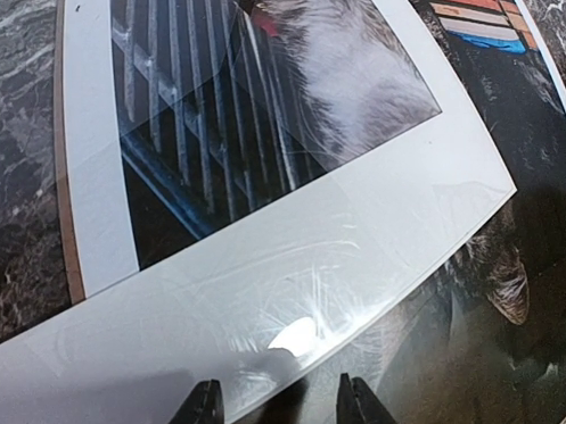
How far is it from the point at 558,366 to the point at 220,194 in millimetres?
193

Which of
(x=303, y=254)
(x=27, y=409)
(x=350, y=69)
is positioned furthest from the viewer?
(x=350, y=69)

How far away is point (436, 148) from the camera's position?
15.0 cm

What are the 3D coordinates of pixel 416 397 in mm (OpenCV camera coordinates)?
(48, 67, 125)

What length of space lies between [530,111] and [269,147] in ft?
0.547

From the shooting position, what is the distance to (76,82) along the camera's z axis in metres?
0.103

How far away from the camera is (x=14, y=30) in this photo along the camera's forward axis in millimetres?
98

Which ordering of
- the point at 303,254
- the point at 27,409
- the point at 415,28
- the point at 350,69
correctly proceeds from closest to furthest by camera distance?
the point at 27,409 < the point at 303,254 < the point at 350,69 < the point at 415,28

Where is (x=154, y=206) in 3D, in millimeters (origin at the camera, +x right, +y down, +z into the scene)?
(-36, -1, 106)

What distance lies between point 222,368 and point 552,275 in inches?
6.72

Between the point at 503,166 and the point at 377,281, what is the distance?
3.75 inches

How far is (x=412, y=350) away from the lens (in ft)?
0.418

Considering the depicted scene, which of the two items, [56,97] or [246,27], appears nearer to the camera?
[56,97]

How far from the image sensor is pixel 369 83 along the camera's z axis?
14.4cm

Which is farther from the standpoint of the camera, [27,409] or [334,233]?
[334,233]

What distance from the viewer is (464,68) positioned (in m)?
0.171

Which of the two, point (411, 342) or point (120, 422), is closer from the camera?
point (120, 422)

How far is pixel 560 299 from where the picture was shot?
0.555 ft

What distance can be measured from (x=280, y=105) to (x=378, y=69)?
0.162ft

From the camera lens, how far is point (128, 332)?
0.317 feet

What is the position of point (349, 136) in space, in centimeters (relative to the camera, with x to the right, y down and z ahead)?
(2.3, -2.6, 13.4)

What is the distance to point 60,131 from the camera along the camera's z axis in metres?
0.099

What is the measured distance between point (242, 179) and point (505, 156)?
0.133m
